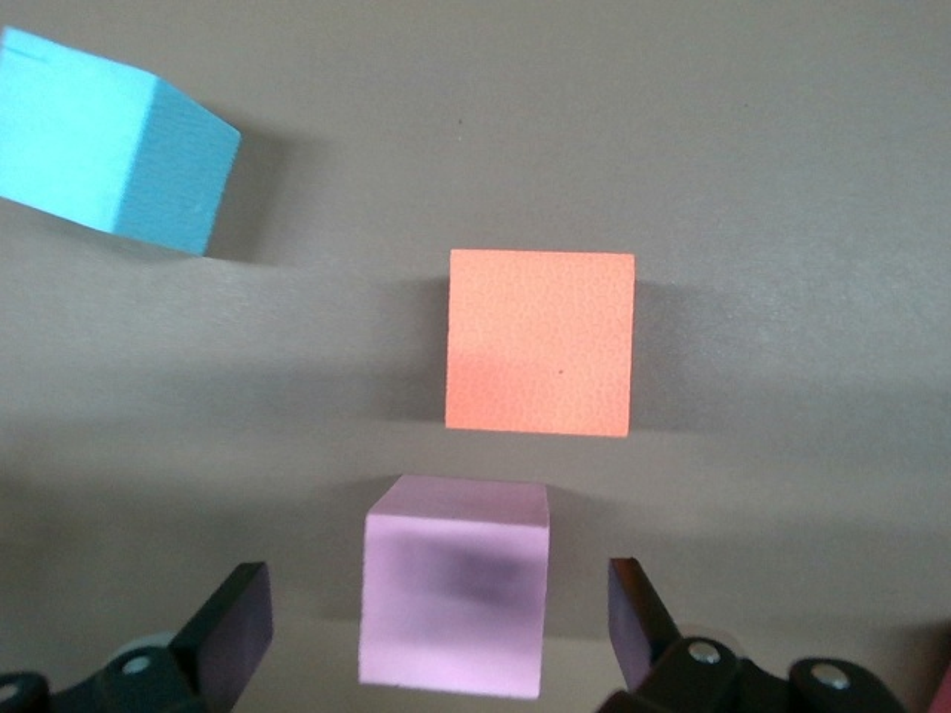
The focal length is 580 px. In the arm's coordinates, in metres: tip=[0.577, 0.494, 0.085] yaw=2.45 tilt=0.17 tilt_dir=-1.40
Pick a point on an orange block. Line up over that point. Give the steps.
Orange block: pixel (540, 320)
Spot straight below the gripper: (453, 543)
Gap right in the image ≈ 0.029 m
Gap up in the image ≈ 0.072 m
Image right, in the arm's axes = (cos(yaw), sin(yaw)) = (cos(2.45), sin(2.45)) = (-0.770, 0.638)
Image up, in the arm's axes = (-sin(yaw), cos(yaw)) = (-0.638, -0.770)
Move = gap right · image right + gap up · image up = 0.029 · (-0.770, 0.638) + 0.072 · (-0.638, -0.770) = (-0.068, -0.037) m
New position = tip + move = (0.577, 0.494) + (-0.068, -0.037) = (0.509, 0.457) m
Length of the move = √((-0.068)² + (-0.037)²) = 0.077 m
Lined up before moving (within 0.02 m)? 0.077 ≥ 0.02, so no
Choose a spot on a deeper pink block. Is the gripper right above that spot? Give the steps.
Deeper pink block: pixel (453, 548)
Spot straight below the gripper: (453, 543)
Gap right in the image ≈ 0.000 m
Gap up in the image ≈ -0.001 m
Image right, in the arm's axes = (cos(yaw), sin(yaw)) = (cos(2.45), sin(2.45)) = (-0.770, 0.638)
Image up, in the arm's axes = (-sin(yaw), cos(yaw)) = (-0.638, -0.770)
Move = gap right · image right + gap up · image up = 0.000 · (-0.770, 0.638) + (-0.001) · (-0.638, -0.770) = (0.001, 0.001) m
New position = tip + move = (0.577, 0.494) + (0.001, 0.001) = (0.578, 0.495) m
Length of the move = √(0.001² + 0.001²) = 0.001 m
Lined up (within 0.02 m)? 0.001 < 0.02, so yes
